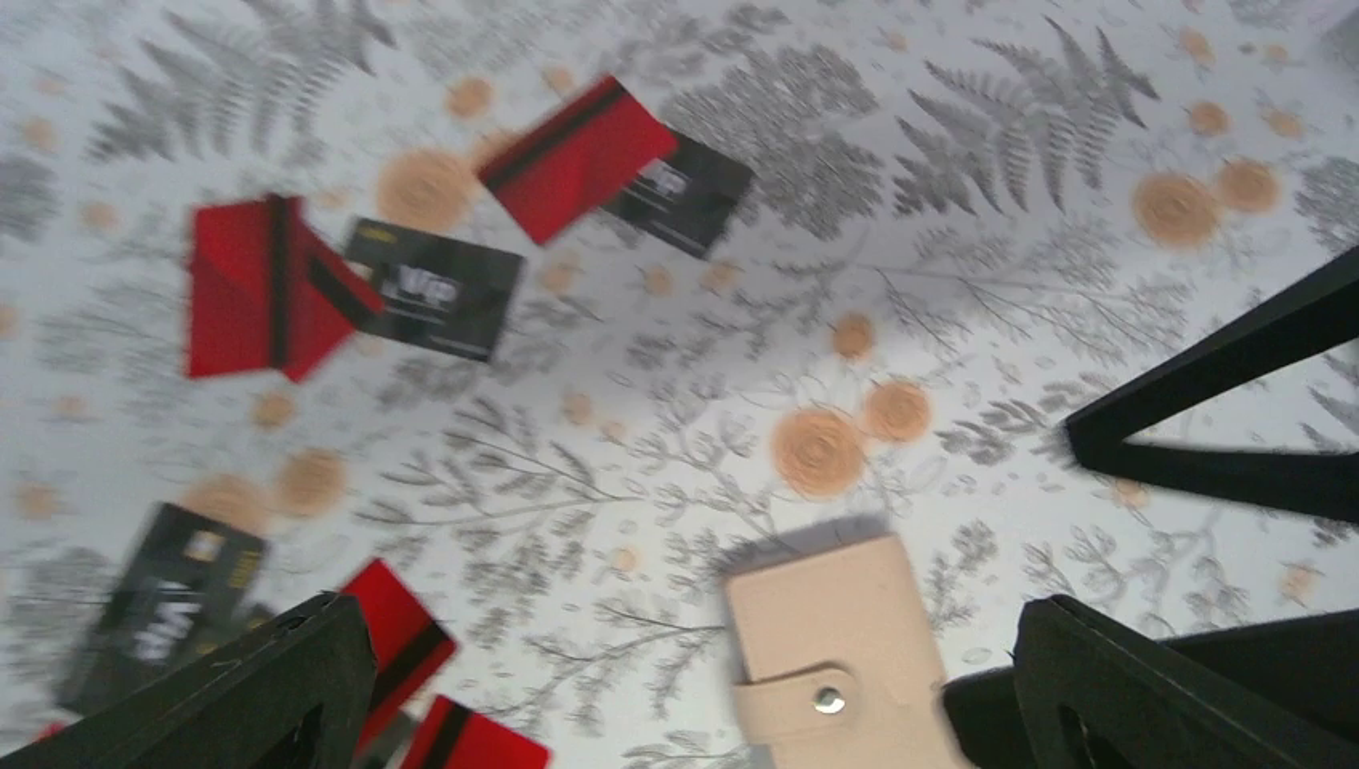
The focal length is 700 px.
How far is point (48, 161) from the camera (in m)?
0.331
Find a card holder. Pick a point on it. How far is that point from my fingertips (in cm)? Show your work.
Where the fingertips would meet: pixel (695, 633), depth ~ 9.5 cm
Card holder: pixel (834, 651), depth ~ 26.9 cm
Ahead = object depth - fingertip depth = 26.9 - 9.5 = 17.4 cm
Right of the fingertips ~ 5.7 cm
Down from the fingertips ~ 7.0 cm
Total distance = sqrt(ahead**2 + right**2 + down**2) = sqrt(17.4**2 + 5.7**2 + 7.0**2) = 19.6 cm
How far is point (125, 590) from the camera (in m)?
0.284
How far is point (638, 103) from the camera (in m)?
0.343
